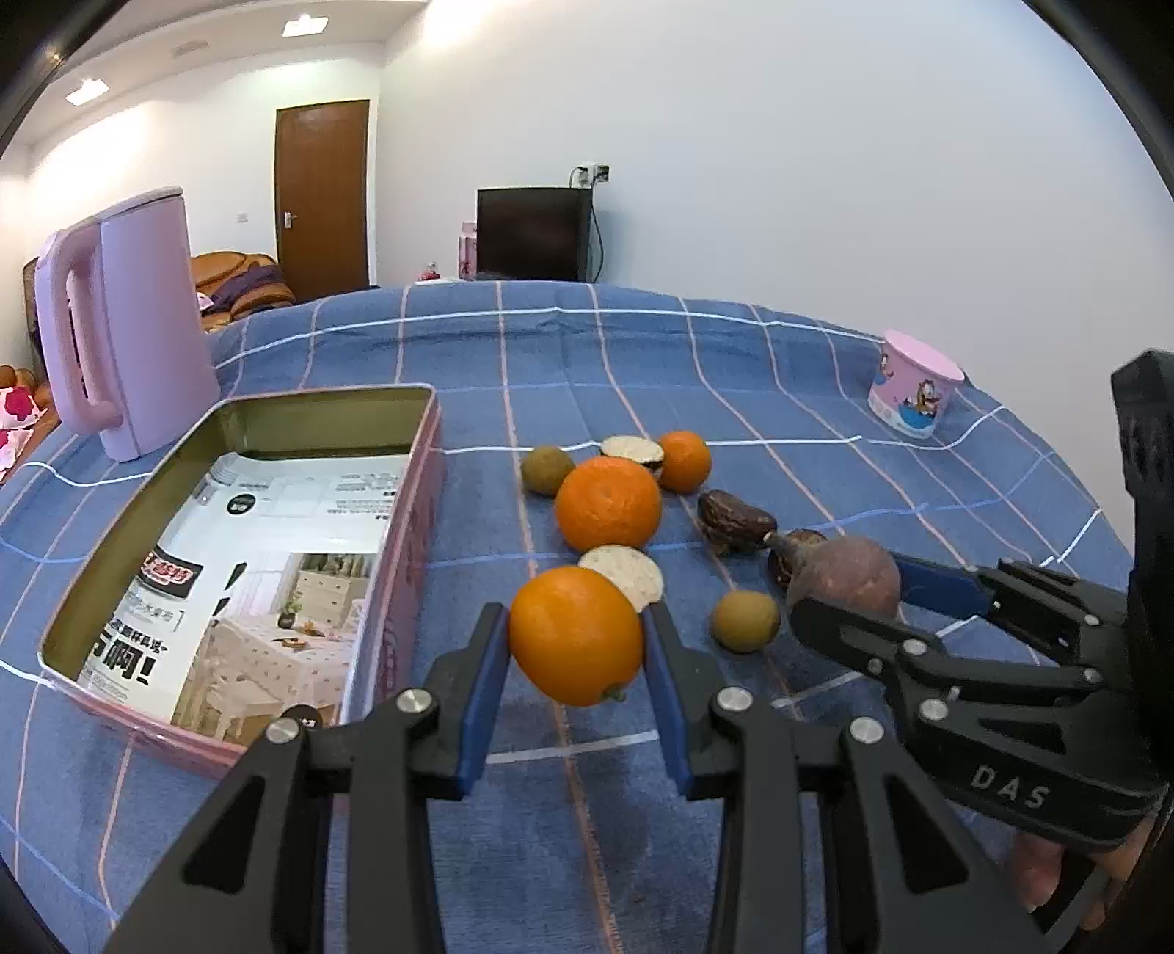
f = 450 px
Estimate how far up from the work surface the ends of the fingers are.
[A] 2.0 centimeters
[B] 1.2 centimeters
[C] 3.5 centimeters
C
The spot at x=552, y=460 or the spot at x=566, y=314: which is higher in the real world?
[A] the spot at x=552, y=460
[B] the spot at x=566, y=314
B
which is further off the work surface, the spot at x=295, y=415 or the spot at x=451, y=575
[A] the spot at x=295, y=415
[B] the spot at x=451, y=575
A
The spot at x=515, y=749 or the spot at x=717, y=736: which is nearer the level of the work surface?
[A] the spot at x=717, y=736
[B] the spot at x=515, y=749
B
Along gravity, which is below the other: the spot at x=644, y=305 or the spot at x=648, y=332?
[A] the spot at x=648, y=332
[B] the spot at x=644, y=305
A
